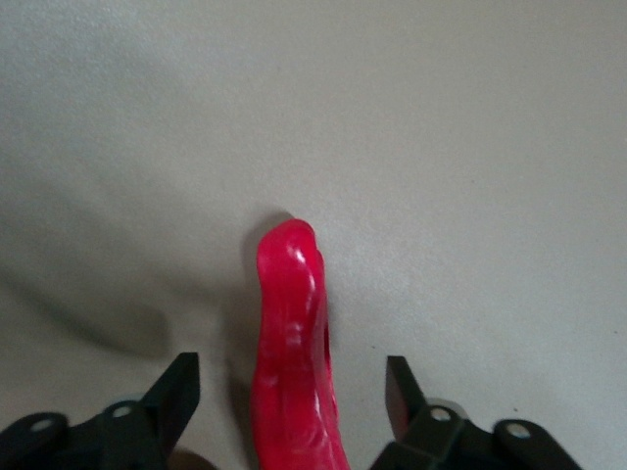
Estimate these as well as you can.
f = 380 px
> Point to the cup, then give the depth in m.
Cup not found
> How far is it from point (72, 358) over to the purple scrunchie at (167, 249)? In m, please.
No purple scrunchie visible
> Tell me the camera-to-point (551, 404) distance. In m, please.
0.224
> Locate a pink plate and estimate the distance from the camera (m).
Not in this picture
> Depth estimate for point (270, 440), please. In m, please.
0.147
